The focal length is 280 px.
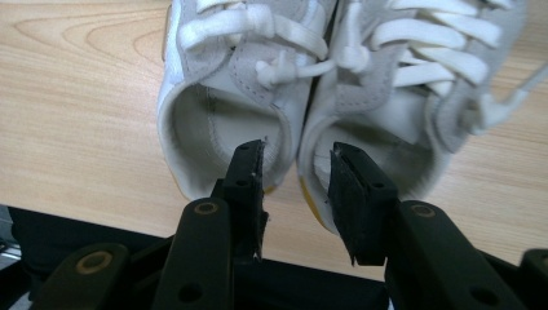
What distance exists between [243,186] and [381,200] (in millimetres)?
37

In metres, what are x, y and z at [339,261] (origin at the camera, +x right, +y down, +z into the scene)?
(0.049, 0.079, 0.207)

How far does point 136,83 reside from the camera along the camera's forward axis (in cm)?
17.2

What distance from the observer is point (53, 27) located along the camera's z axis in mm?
165

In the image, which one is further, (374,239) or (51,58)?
(51,58)

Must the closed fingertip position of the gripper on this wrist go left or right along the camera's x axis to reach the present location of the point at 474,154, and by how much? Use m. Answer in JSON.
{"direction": "right", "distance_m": 0.107}

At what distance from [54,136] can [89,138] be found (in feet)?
0.09

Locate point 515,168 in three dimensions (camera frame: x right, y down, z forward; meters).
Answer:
(0.140, 0.008, 0.161)

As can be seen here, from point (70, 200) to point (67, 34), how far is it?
4.99 inches

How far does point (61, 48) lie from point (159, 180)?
0.330ft

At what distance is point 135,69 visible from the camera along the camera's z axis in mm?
169

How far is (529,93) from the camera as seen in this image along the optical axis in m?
0.14

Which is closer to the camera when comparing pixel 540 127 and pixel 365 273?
pixel 540 127

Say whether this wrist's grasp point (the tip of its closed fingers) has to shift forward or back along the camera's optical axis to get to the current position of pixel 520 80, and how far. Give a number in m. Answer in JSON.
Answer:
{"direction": "forward", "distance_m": 0.031}

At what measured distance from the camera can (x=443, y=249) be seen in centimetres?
5.7

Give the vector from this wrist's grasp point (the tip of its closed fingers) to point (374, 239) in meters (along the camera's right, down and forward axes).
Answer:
(0.019, 0.017, -0.036)

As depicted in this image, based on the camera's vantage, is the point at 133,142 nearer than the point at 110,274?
No

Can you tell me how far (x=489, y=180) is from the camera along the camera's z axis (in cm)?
16.6

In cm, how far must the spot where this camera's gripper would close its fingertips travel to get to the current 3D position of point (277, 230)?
10.2

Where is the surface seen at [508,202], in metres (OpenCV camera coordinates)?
(0.143, 0.029, 0.170)

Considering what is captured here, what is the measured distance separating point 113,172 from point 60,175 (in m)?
0.04

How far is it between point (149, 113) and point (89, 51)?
0.160 feet

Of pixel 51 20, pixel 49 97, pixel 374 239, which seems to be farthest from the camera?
pixel 49 97

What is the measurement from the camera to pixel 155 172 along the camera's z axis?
19.9 centimetres

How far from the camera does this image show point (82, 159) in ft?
0.66

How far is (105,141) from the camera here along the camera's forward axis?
0.19m

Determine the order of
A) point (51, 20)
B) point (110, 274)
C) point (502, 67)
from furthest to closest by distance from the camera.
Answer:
point (51, 20) > point (502, 67) > point (110, 274)
